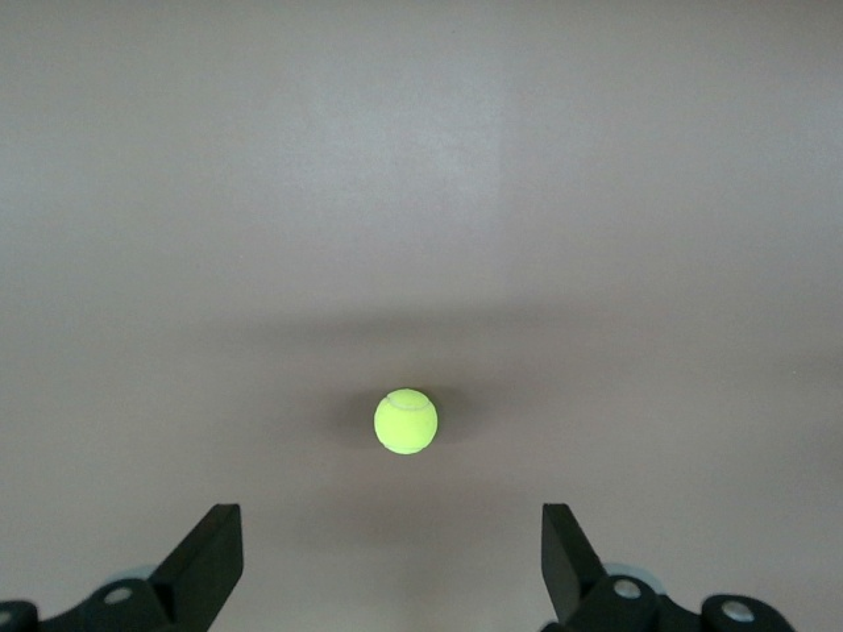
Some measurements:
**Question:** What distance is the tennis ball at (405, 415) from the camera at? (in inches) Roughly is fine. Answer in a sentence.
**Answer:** Seen from the camera, the tennis ball at (405, 415) lies at a depth of 19 in.

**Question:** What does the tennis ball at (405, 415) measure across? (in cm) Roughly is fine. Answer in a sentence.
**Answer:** The real width of the tennis ball at (405, 415) is roughly 6 cm.

